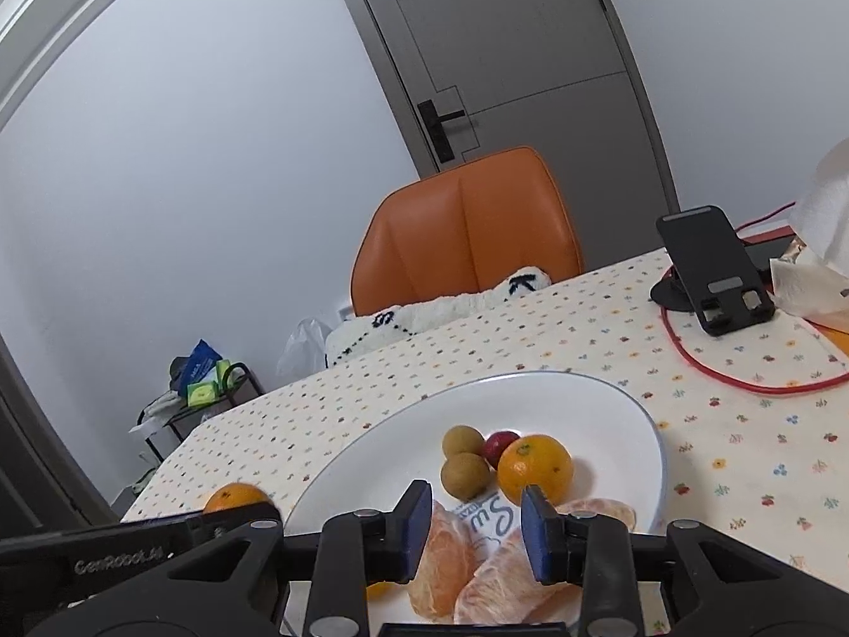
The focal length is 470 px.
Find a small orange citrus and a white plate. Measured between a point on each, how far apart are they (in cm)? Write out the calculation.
Small orange citrus: pixel (536, 460), depth ≈ 22.7 cm
White plate: pixel (610, 437), depth ≈ 23.5 cm
Gap in the image plane ≈ 4.1 cm
Depth gap = 23.5 − 22.7 = 0.8 cm
Total distance = √(gap in the image plane² + depth gap²) = √(4.1² + 0.8²) = 4.2 cm
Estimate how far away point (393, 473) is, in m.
0.298
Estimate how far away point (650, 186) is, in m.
1.613
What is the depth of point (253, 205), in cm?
161.4
